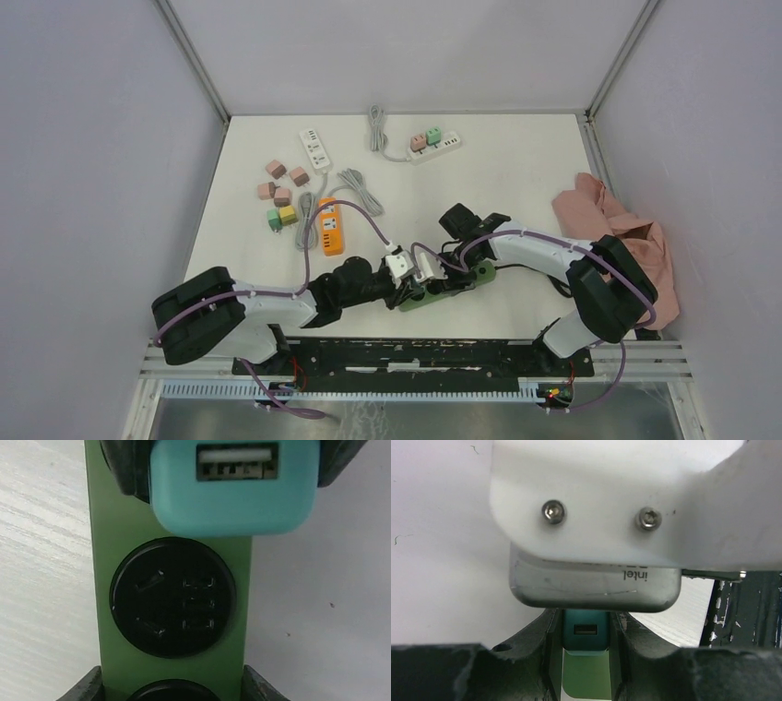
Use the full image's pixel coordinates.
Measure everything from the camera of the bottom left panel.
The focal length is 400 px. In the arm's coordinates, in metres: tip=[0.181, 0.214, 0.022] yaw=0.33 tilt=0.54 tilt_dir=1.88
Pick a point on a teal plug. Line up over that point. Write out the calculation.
Teal plug: pixel (233, 489)
Where the gripper would land: (173, 672)
Error right in the image: about 0.010 m
Error up in the image: about 0.066 m
Image right, in the arm's axes = (cos(yaw), sin(yaw)) = (cos(0.33), sin(0.33)) = (0.946, 0.324)
Image up, in the arm's axes = (-sin(yaw), cos(yaw)) = (-0.324, 0.946)
Move = error right * image right + error up * image up = 0.010 * (0.946, 0.324) + 0.066 * (-0.324, 0.946) = (-0.012, 0.066) m
Target = tip + move = (0.181, 0.214) + (-0.012, 0.066) = (0.169, 0.280) m
Length of the move = sqrt((-0.012)^2 + 0.066^2) = 0.067 m
Already lined up (within 0.02 m)? 0.067 >= 0.02, so no
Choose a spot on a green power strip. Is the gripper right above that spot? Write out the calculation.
Green power strip: pixel (99, 561)
Where the gripper would land: (173, 672)
Error right in the image: about -0.021 m
Error up in the image: about 0.046 m
Image right, in the arm's axes = (cos(yaw), sin(yaw)) = (cos(0.33), sin(0.33)) = (0.946, 0.324)
Image up, in the arm's axes = (-sin(yaw), cos(yaw)) = (-0.324, 0.946)
Move = error right * image right + error up * image up = -0.021 * (0.946, 0.324) + 0.046 * (-0.324, 0.946) = (-0.035, 0.037) m
Target = tip + move = (0.181, 0.214) + (-0.035, 0.037) = (0.146, 0.251) m
Length of the move = sqrt((-0.035)^2 + 0.037^2) = 0.051 m
Lined up (within 0.02 m)? 0.051 >= 0.02, so no
